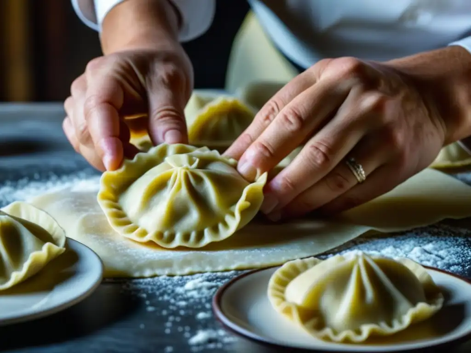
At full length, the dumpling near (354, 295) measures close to 10.5 cm.
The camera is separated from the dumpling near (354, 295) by 53.5 cm.
